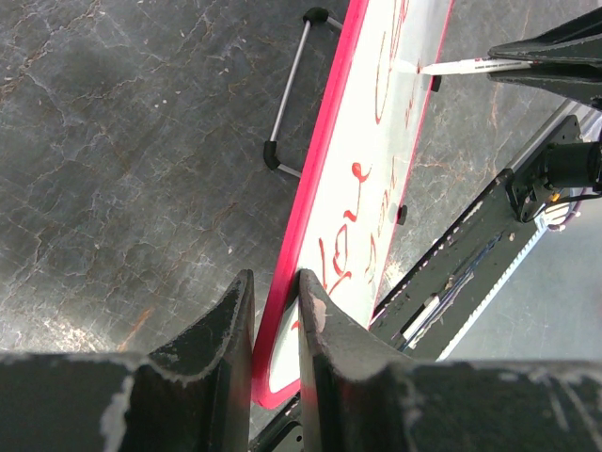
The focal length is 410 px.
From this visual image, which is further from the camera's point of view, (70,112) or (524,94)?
(524,94)

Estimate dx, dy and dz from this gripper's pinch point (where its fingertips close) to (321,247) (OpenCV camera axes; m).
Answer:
(0.017, -0.011, 0.014)

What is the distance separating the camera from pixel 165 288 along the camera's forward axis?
321 millimetres

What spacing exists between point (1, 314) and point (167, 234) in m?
0.12

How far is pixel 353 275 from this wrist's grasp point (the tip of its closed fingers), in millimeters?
109

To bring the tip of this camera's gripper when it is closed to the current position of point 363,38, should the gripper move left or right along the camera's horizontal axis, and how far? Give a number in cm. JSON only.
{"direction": "right", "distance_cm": 3.2}

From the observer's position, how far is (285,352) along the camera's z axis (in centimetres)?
14.6

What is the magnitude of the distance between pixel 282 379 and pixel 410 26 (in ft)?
0.72

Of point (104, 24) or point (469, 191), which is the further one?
point (469, 191)

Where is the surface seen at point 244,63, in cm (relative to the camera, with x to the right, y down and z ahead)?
(-4.9, -13.8, 34.5)

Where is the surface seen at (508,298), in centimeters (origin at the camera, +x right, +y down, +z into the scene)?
(29.5, 10.3, 59.2)

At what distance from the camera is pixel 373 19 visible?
16.1 cm

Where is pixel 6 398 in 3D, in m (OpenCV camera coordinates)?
(-0.024, 0.014, 0.032)

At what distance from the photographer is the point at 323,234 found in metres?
0.16

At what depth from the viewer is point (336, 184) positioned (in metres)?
0.16

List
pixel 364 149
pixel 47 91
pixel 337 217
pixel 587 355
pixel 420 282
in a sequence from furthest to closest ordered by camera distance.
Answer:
1. pixel 587 355
2. pixel 420 282
3. pixel 47 91
4. pixel 364 149
5. pixel 337 217

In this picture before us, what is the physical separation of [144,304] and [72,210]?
8.9 centimetres

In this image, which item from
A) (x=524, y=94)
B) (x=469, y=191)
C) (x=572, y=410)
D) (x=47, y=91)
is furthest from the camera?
(x=524, y=94)

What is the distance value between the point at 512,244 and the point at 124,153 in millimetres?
521

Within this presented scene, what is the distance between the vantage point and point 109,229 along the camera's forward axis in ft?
0.97

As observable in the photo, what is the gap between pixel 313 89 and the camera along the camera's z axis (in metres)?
0.39

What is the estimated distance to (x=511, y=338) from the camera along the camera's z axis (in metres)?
0.60

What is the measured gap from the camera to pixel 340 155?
16.1cm

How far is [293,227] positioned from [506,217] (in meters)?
0.52

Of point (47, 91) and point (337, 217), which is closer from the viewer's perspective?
point (337, 217)

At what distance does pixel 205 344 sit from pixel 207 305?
27.1 cm

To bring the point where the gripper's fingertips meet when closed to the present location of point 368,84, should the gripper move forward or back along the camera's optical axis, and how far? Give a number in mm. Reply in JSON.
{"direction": "forward", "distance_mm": 29}
